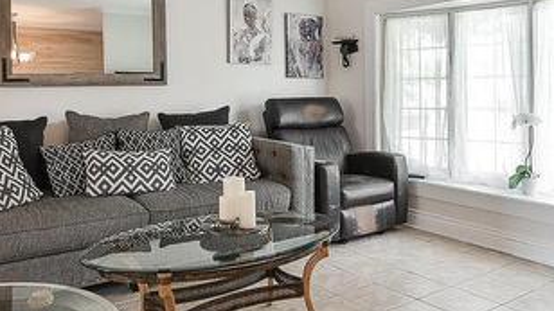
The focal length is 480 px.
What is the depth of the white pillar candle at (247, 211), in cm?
222.5
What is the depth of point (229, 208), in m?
2.240
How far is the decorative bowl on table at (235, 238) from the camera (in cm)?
214.8
